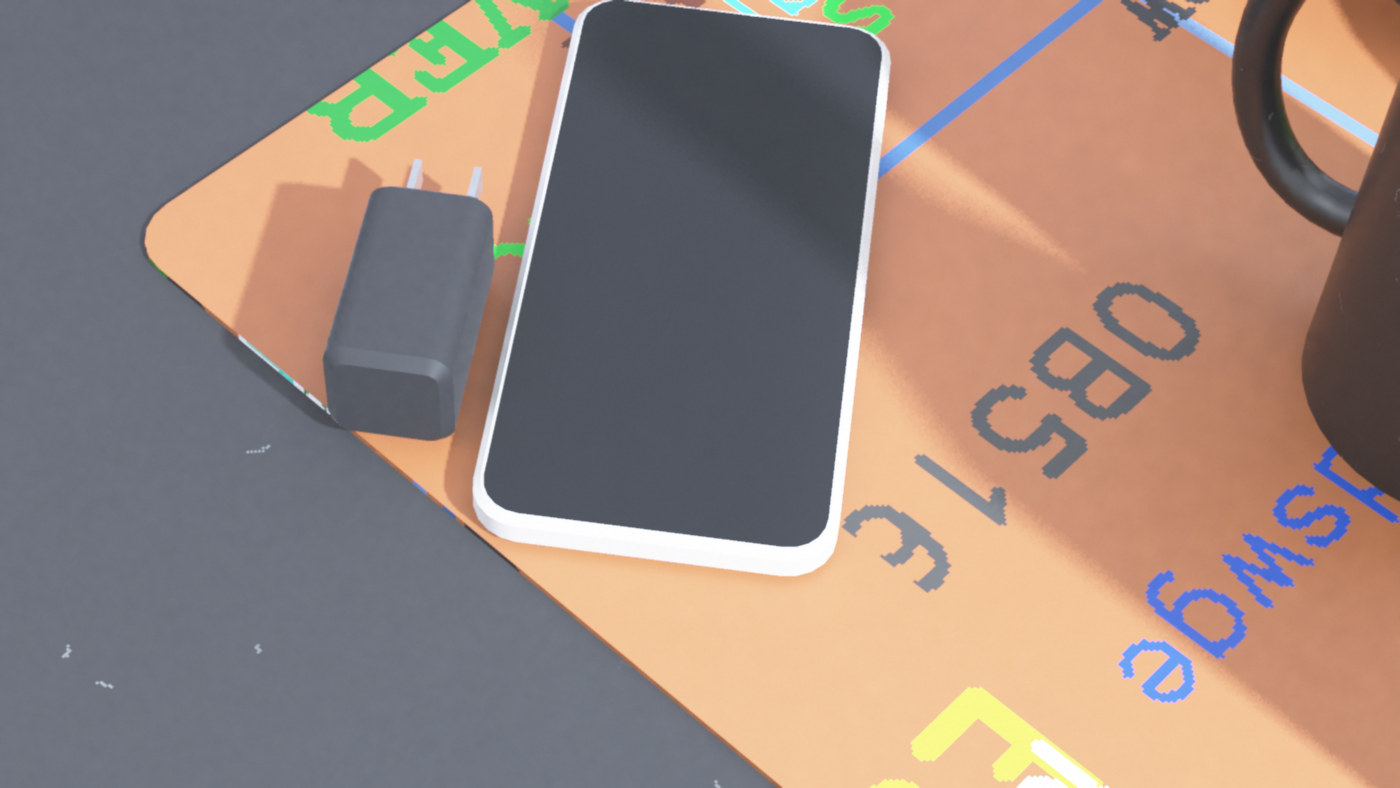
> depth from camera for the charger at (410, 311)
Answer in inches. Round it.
20 inches
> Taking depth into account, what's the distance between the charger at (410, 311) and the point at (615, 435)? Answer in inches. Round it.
2 inches
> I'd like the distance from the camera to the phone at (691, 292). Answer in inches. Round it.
21 inches
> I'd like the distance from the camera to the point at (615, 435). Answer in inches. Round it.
20 inches
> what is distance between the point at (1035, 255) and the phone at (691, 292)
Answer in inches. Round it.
3 inches
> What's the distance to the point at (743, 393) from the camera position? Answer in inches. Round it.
20 inches
